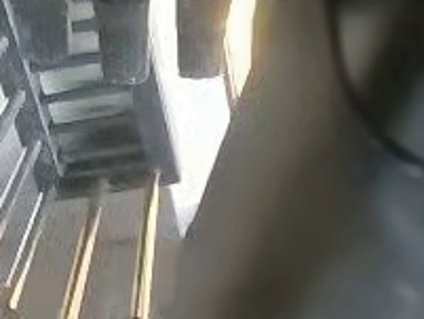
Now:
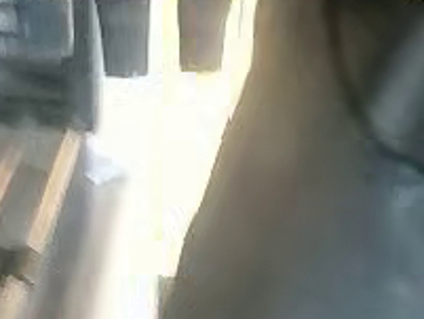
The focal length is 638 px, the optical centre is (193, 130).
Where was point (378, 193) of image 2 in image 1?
on the gripper
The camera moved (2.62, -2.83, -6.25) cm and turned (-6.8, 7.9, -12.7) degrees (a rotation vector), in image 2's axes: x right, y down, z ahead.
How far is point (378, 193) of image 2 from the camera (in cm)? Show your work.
Same point in image 1: it moves with the camera, so can't triangulate
Estimated depth ~ 5.6 cm
